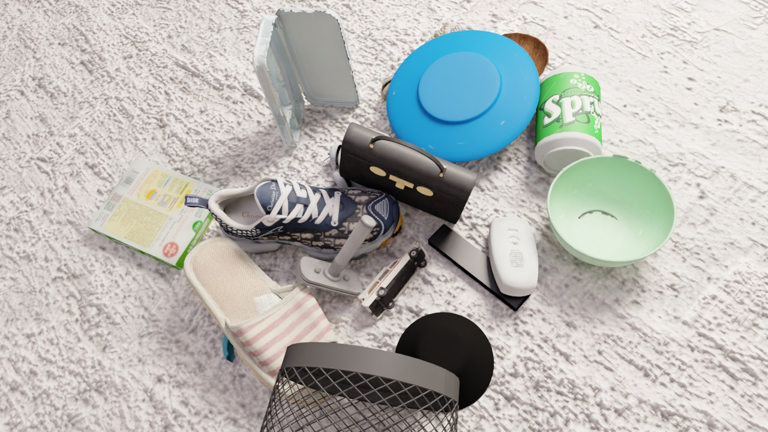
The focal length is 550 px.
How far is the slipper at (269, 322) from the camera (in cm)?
69.1
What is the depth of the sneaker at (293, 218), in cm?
72.1
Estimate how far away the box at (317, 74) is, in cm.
78.7
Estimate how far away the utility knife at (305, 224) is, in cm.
79.8
